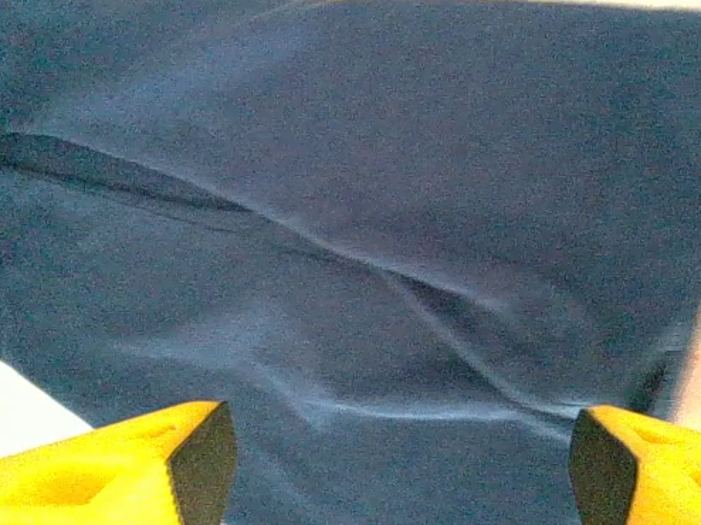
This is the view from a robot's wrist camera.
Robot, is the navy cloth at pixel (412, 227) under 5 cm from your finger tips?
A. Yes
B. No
B.
